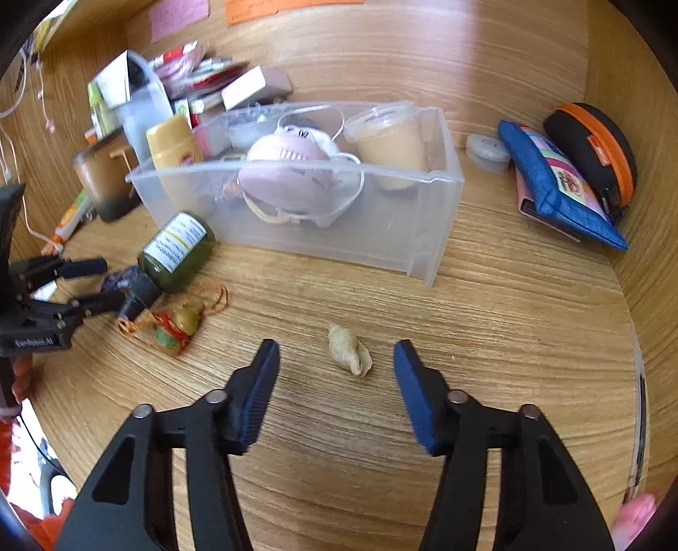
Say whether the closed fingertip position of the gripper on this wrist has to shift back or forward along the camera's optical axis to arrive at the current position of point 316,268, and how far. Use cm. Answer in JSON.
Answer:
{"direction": "forward", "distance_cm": 4.9}

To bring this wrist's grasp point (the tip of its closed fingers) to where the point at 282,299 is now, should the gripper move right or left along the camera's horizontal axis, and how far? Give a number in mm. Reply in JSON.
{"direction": "left", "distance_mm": 34}

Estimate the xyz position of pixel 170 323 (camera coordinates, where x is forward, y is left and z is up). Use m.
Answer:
(0.132, 0.098, -0.025)

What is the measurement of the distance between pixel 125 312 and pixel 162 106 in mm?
292

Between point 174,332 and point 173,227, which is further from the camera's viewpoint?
point 173,227

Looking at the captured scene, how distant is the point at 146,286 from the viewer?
0.464 feet

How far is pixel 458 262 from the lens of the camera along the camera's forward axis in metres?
0.174

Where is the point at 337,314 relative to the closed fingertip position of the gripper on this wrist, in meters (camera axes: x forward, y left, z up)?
(0.024, 0.000, 0.017)

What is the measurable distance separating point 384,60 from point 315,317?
1.094 ft

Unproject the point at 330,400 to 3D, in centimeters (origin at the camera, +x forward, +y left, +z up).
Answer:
(12.1, 0.2, -5.9)

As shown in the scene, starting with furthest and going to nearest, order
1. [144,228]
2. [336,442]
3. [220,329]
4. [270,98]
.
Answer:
[270,98] → [144,228] → [220,329] → [336,442]

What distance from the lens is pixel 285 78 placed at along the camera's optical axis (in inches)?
11.35

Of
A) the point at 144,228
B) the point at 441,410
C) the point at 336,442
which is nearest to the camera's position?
the point at 441,410

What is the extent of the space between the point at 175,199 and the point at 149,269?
63 millimetres

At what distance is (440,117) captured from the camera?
17.5 centimetres

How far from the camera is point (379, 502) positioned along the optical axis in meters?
0.085

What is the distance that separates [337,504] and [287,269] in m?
0.147

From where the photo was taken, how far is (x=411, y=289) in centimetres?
16.2

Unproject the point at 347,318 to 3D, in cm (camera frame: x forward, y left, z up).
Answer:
(15.1, -0.7, -2.1)

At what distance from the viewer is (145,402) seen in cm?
11.7

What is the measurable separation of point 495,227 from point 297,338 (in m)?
0.191

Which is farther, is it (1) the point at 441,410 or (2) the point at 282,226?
(2) the point at 282,226

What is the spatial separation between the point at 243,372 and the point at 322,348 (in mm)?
57

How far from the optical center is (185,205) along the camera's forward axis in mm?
175

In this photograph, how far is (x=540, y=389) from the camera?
0.355 ft

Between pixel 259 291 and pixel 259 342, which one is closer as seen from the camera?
pixel 259 342

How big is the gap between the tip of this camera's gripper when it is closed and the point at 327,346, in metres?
0.012
